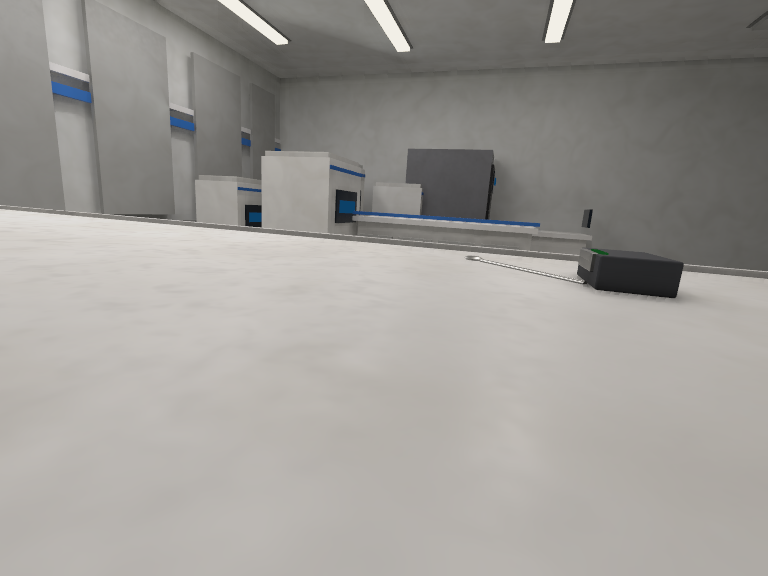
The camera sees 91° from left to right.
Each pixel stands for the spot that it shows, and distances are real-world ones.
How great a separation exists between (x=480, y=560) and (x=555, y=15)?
5.521m

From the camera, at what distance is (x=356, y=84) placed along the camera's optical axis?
6725mm

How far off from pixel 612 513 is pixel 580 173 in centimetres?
679.5

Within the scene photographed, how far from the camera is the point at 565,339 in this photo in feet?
1.103

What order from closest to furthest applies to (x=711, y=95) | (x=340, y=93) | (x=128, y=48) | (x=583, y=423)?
(x=583, y=423)
(x=128, y=48)
(x=711, y=95)
(x=340, y=93)

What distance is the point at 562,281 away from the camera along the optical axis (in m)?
0.650

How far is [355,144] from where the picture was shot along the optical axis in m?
6.927

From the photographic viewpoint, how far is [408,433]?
0.180 meters

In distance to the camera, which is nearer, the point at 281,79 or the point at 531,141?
the point at 531,141

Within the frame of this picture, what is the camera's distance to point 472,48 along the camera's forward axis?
5332mm

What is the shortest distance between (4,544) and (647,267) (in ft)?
2.243

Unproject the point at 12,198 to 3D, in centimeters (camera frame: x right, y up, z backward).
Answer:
(-335.5, 80.8, -338.7)

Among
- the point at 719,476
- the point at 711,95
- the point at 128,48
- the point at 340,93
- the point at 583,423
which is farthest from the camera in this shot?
the point at 340,93

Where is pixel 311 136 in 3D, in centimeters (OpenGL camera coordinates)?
(-138.3, 289.1, -715.6)

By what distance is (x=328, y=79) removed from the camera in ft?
22.508

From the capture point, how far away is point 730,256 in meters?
5.537

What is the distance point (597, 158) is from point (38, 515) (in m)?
6.965

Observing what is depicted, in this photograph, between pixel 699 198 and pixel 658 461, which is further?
pixel 699 198

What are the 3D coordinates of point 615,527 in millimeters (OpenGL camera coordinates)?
(82, -84, -132)

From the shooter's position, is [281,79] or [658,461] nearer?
[658,461]

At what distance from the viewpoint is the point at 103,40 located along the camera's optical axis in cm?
395.7

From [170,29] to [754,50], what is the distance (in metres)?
7.562

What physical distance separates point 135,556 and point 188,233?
1.106 meters
